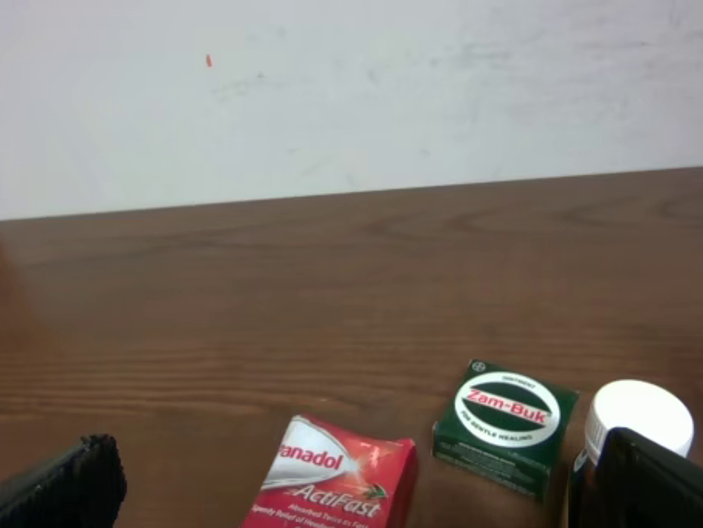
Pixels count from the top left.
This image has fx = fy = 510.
**Question:** If the goal is alignment with the green Zam-Buk box at pixel (500,428), is the correct sideways move for the gripper right or left?
**Answer:** Right.

**Question:** If you use the green Zam-Buk box at pixel (500,428) as a reference, is the red Panadol packet on the left or the right in the photo?
**Answer:** Left.

**Question:** Does a forward move of 60 mm leave the gripper's fingertips short of the green Zam-Buk box at pixel (500,428)?
**Answer:** Yep.

**Question:** As seen in this image, should the gripper go down or up to get clear of the red Panadol packet?
**Answer:** Up.

